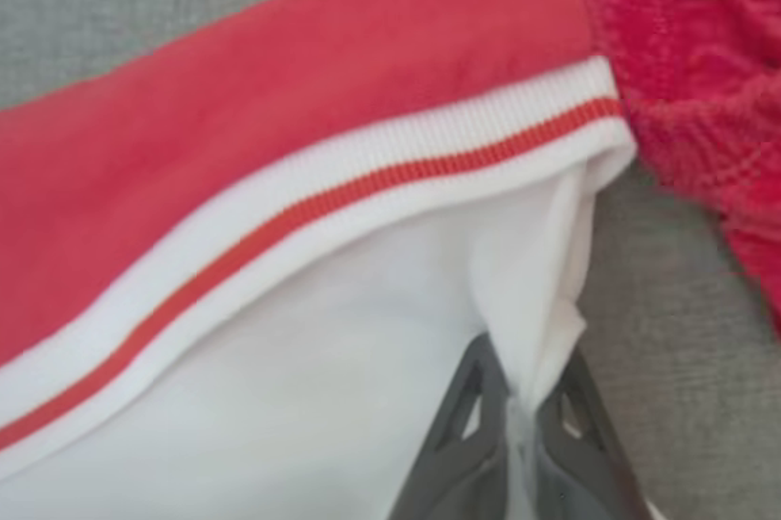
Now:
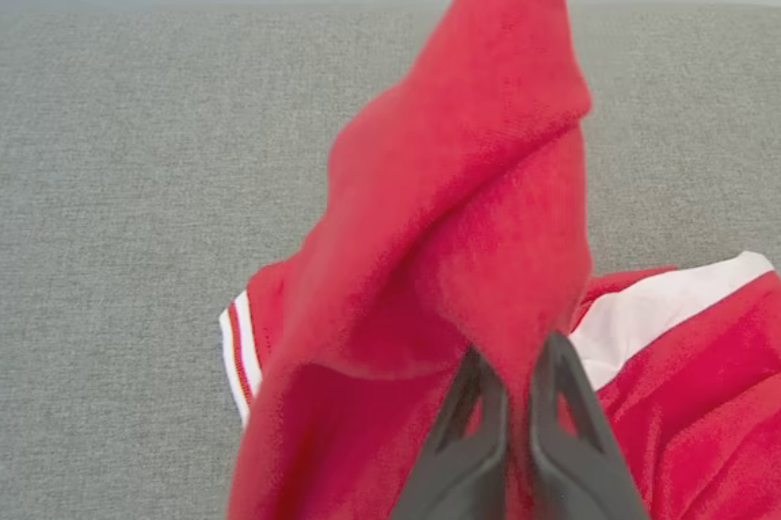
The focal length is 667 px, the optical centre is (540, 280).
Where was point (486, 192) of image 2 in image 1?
moved
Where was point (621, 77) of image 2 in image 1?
out of view
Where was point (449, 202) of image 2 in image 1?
moved
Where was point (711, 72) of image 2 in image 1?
out of view
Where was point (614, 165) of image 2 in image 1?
out of view
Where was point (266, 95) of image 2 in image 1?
out of view
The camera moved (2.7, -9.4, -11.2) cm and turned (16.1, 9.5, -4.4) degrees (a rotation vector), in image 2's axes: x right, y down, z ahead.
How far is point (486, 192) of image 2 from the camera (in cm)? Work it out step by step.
In image 1: it moved, so can't triangulate
Estimated depth ≈ 10.1 cm
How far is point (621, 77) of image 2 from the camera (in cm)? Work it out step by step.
In image 1: out of view, so can't triangulate
Estimated depth ≈ 36.6 cm
